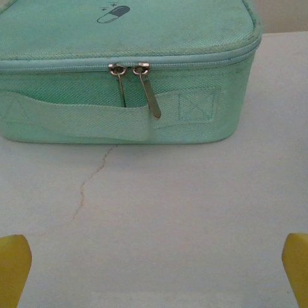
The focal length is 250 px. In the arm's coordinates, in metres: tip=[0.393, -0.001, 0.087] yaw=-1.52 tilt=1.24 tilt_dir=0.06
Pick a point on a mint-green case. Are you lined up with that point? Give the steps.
Mint-green case: at (106, 70)
Where the gripper would land if lowered vertically: (162, 304)
Error right in the picture ≈ -0.031 m
Error up in the picture ≈ 0.124 m
Picture right, in the arm's axes = (cos(yaw), sin(yaw)) = (cos(-1.52), sin(-1.52)) = (0.051, -0.999)
Picture up, in the arm's axes = (-sin(yaw), cos(yaw)) = (0.999, 0.051)
Move = error right * picture right + error up * picture up = -0.031 * (0.051, -0.999) + 0.124 * (0.999, 0.051) = (0.122, 0.037) m
Target = tip + move = (0.393, -0.001) + (0.122, 0.037) = (0.515, 0.036) m
Distance to move = sqrt(0.122^2 + 0.037^2) = 0.127 m
Lined up (within 0.02 m)? 0.127 >= 0.02, so no
